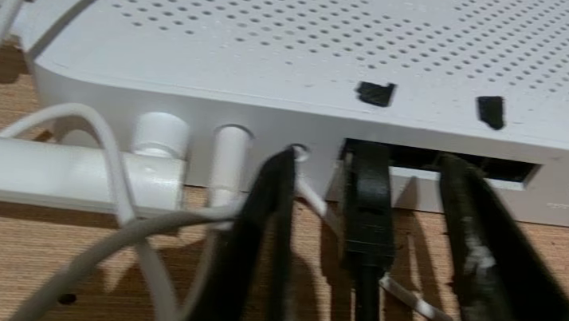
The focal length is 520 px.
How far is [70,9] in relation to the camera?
0.434 ft

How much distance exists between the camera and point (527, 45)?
0.155 meters

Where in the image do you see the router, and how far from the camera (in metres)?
(371,17), 0.149 metres

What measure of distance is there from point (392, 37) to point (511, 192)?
55 mm

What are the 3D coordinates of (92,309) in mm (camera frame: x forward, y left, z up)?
(118, 43, -33)

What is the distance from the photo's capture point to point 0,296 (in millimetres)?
117

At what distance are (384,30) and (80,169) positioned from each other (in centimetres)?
8.7

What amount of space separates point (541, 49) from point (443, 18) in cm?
3.1

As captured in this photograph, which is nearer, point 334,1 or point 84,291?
point 84,291

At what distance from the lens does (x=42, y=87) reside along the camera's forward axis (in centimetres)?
12.4

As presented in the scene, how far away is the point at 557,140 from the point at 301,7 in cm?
7.7

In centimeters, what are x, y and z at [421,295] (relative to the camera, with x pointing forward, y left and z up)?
(13.3, -3.6, -3.6)

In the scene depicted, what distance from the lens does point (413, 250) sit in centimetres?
14.1

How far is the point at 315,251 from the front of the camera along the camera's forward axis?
0.134 meters

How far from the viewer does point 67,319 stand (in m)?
0.116

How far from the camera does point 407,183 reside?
137 millimetres

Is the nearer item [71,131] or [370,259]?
[370,259]
